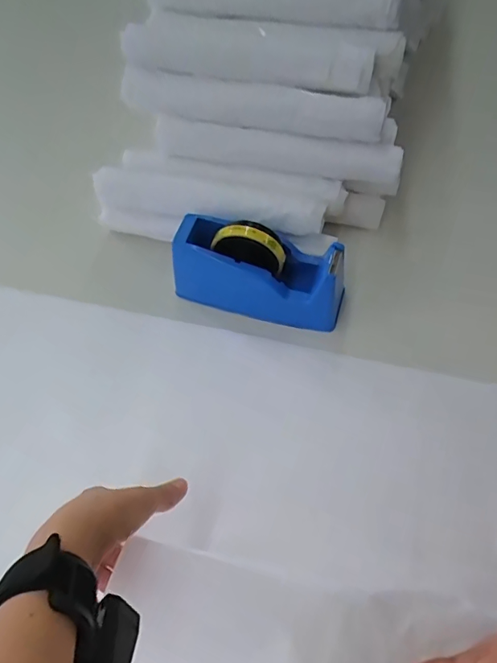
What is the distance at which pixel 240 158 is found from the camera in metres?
0.544

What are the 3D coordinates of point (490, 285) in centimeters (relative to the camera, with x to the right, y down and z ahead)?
(28.6, -5.4, 55.3)

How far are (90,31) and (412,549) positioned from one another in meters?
1.486

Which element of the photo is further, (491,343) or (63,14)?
(63,14)

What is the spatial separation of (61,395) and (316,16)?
49.3 cm

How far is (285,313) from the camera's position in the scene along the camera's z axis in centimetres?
52.7

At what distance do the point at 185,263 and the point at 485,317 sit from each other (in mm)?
346

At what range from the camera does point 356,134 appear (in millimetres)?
492

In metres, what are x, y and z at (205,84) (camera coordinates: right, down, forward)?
(-0.048, -0.273, 0.521)

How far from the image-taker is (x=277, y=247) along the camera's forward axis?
493mm

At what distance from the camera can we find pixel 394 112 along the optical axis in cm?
68.9

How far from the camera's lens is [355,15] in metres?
0.473

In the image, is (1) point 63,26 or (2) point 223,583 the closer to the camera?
(2) point 223,583

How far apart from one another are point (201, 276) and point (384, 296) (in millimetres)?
220

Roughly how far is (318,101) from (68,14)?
116.4 centimetres

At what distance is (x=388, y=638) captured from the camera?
0.352m

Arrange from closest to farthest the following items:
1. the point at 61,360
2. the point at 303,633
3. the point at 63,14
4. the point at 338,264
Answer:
the point at 303,633
the point at 338,264
the point at 61,360
the point at 63,14

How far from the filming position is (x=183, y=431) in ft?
1.671

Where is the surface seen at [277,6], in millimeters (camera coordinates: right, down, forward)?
(32, -351, 506)

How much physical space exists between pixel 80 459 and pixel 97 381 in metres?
0.087

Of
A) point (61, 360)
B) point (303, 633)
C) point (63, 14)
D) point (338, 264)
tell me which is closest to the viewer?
point (303, 633)

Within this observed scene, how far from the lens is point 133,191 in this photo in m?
0.579

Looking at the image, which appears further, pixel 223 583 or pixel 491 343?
pixel 491 343
